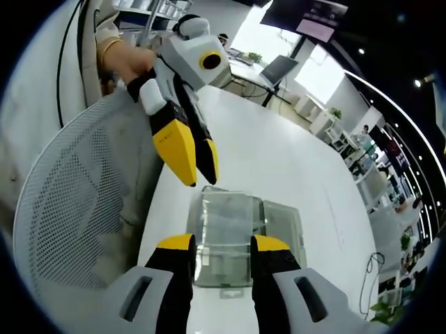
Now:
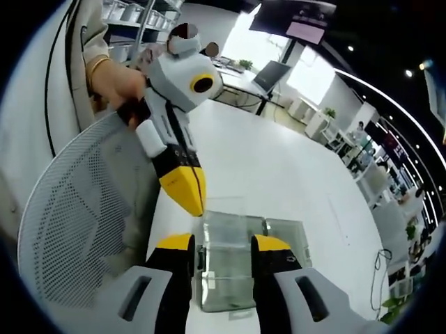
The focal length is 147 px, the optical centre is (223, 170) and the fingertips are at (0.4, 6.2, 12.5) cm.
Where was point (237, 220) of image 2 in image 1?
[236, 198]
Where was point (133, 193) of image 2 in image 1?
[134, 174]
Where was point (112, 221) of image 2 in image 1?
[111, 200]
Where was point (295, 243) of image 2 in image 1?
[290, 231]
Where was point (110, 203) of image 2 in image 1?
[110, 180]
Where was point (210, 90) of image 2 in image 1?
[218, 68]
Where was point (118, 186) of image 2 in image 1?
[120, 164]
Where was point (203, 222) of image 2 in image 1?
[202, 198]
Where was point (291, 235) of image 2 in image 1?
[287, 222]
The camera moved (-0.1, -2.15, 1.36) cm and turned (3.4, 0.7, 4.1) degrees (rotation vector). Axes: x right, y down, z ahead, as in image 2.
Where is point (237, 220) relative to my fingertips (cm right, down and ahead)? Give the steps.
Match in image 1: (236, 198)
Lens distortion: too large to triangulate
Depth ≈ 23.6 cm
Right of the camera ≈ 2.4 cm
Down from the camera ≈ 8.4 cm
Offset = (right, down, depth) − fingertips = (2.4, 8.4, 23.6) − (0.4, 6.2, 12.5) = (2.0, 2.2, 11.1) cm
If I closed now, would that point be between the fingertips? no
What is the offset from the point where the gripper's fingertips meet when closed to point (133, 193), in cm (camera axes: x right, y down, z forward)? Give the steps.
Match in image 1: (134, 174)
Lens distortion: too large to triangulate
Depth ≈ 22.6 cm
Right of the camera ≈ -16.1 cm
Down from the camera ≈ 4.2 cm
Offset = (right, down, depth) − fingertips = (-16.1, 4.2, 22.6) − (0.4, 6.2, 12.5) = (-16.5, -2.0, 10.1) cm
If I closed now, would that point be between the fingertips? no
